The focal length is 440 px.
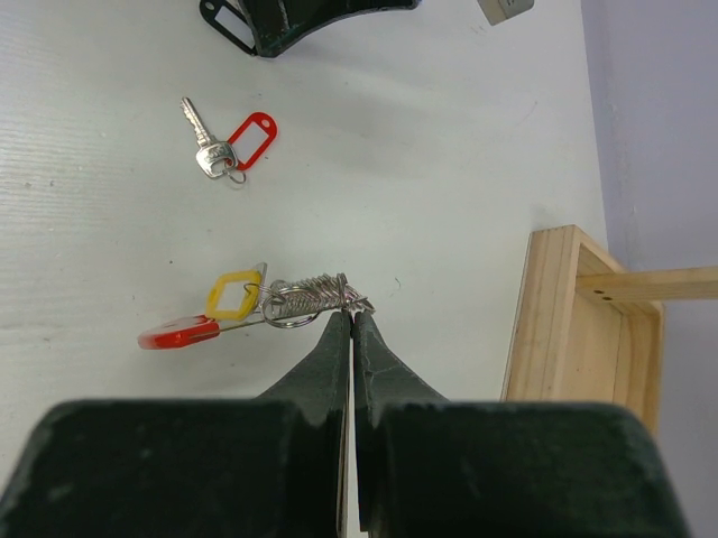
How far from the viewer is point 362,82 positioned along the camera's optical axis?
36.1 centimetres

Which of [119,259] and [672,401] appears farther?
[672,401]

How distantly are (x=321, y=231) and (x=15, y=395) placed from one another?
0.659 feet

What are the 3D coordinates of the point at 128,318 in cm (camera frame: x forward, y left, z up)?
(24.3, 12.9, -2.7)

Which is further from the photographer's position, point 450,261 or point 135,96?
point 450,261

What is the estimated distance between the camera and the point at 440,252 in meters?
0.397

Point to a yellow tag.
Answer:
(233, 293)

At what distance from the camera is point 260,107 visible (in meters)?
0.304

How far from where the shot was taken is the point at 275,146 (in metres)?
0.308

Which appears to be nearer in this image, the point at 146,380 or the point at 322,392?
the point at 322,392

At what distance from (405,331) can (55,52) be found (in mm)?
294

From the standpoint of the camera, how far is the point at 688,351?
0.552 metres

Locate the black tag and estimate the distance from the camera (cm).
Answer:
(228, 22), 29.4 cm

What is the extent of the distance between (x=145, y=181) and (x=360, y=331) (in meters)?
0.195

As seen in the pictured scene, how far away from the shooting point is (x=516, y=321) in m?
0.453

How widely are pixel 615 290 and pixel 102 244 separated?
0.503 metres

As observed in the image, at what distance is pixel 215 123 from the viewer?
0.283m

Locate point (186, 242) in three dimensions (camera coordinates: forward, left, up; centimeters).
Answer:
(26.6, 10.5, 1.7)

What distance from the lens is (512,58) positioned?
498 millimetres
